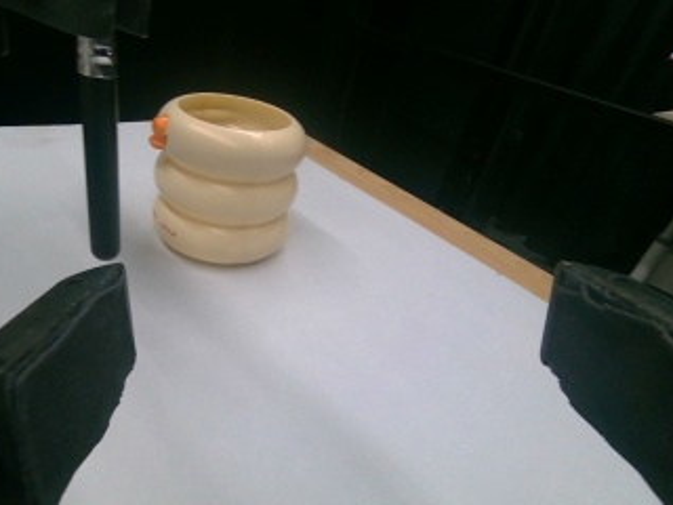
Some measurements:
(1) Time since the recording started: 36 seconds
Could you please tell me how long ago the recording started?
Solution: 36 seconds ago
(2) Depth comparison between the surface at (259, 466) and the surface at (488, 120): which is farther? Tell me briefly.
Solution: The surface at (488, 120) lies farther out.
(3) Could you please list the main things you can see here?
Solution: Cream container, dark rod, white table, gripper jaws
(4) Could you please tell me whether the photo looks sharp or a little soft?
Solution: The photo looks a little soft and grainy.
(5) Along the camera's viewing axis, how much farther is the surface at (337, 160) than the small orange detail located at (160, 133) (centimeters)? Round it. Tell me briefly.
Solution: Just about 34 centimeters.
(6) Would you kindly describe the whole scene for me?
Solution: A cream, ring-shaped container with a small orange detail stands on a white surface with a wooden edge. A dark rod hangs down on the left, and two dark gripper jaws frame the lower part of the view. The background is mostly black.
